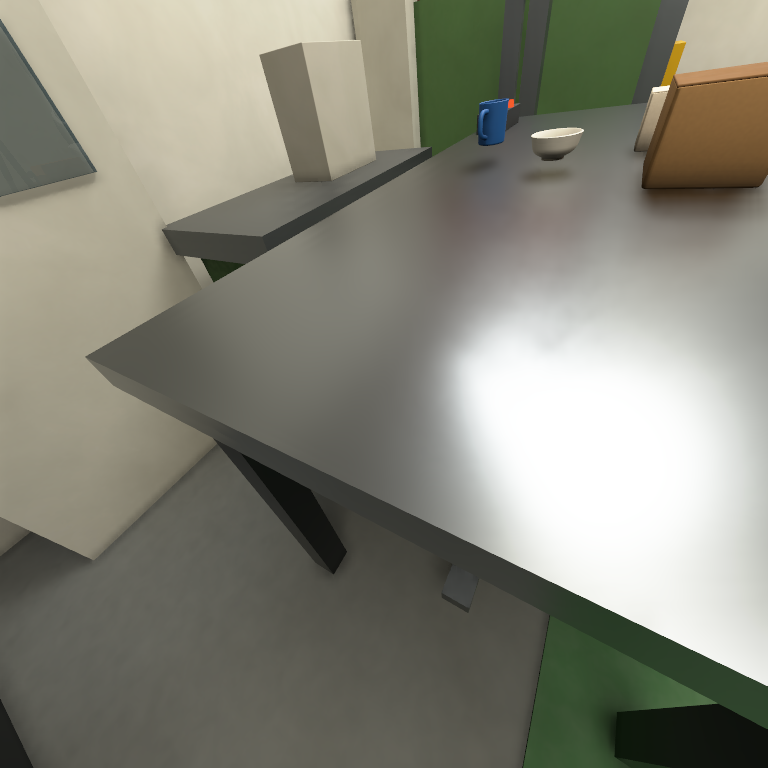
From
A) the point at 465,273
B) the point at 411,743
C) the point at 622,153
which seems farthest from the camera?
the point at 622,153

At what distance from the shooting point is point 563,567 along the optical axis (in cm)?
16.8

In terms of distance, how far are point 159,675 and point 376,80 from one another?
2888 mm

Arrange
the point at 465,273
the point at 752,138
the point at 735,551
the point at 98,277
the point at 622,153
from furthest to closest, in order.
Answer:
the point at 98,277, the point at 622,153, the point at 752,138, the point at 465,273, the point at 735,551

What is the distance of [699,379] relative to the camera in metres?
0.243

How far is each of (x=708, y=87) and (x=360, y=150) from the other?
1092mm

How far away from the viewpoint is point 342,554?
0.953 meters

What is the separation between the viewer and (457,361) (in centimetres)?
29.7

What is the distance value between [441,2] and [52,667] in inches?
122.78

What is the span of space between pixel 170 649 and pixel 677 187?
1510mm

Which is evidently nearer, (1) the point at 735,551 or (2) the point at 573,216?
(1) the point at 735,551

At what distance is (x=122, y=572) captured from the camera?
1028 mm

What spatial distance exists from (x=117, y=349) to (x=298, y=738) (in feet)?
2.916

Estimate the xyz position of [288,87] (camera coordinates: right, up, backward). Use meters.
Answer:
(-0.305, 0.948, -1.029)

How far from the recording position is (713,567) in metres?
0.159

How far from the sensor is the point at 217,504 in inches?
45.60

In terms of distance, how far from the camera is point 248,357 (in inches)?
13.74

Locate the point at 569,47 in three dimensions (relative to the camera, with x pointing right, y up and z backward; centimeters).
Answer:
(90.5, 164.2, -157.0)

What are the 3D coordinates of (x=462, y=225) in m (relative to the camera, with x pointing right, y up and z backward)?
(0.134, 0.270, -0.547)

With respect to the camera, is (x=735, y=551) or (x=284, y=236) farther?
(x=284, y=236)

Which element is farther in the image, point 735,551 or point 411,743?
point 411,743

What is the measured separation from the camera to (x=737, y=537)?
0.167 meters

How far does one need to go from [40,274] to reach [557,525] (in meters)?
1.187
